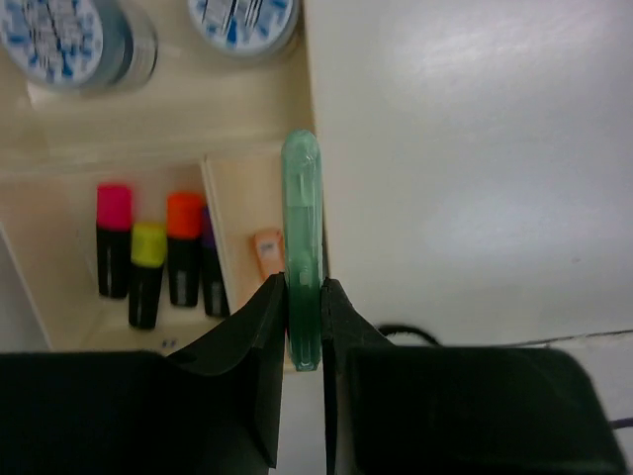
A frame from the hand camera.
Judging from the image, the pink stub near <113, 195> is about 4 cm long.
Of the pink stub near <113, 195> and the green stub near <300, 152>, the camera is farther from the pink stub.
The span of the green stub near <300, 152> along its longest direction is 8 cm.
